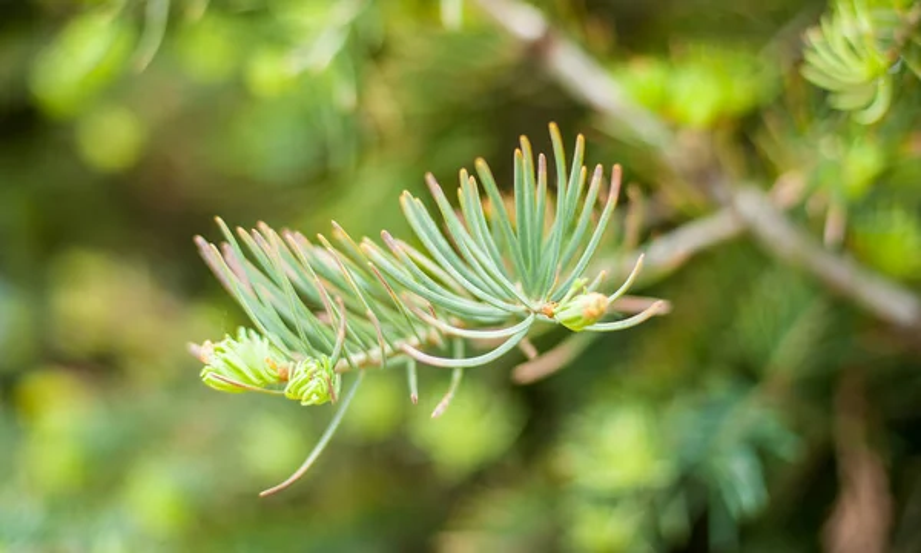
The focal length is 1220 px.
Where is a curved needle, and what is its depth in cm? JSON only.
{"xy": [470, 360], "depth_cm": 22.0}
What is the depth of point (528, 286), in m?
0.229
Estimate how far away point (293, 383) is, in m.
0.220
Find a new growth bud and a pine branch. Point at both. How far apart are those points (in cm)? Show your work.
New growth bud: at (241, 363), depth ≈ 22.4 cm
Pine branch: at (418, 286), depth ≈ 22.1 cm
Offset in the image plane ≈ 3.5 cm
Depth offset = 22.4 - 22.1 = 0.3 cm
Distance = sqrt(offset in the image plane^2 + depth offset^2) = sqrt(3.5^2 + 0.3^2) = 3.5 cm
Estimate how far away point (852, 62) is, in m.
0.260
